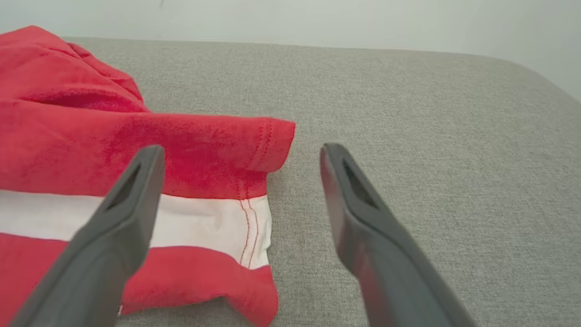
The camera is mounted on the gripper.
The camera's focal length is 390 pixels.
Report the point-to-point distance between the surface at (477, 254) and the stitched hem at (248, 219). around 129 millimetres
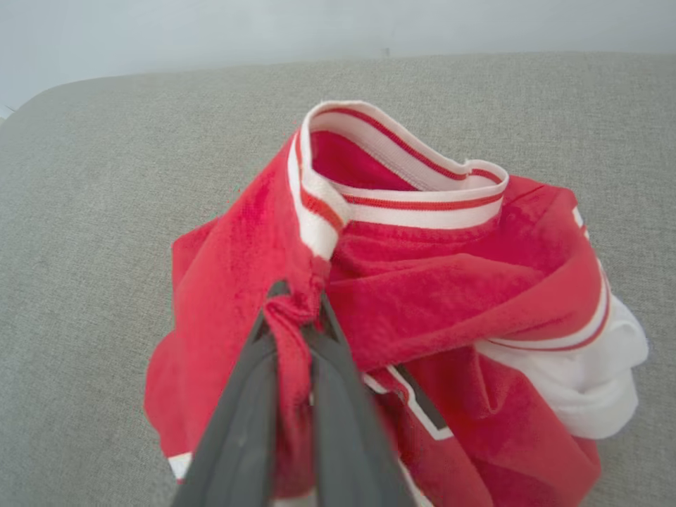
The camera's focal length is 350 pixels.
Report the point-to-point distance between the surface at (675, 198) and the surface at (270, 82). around 318 millimetres
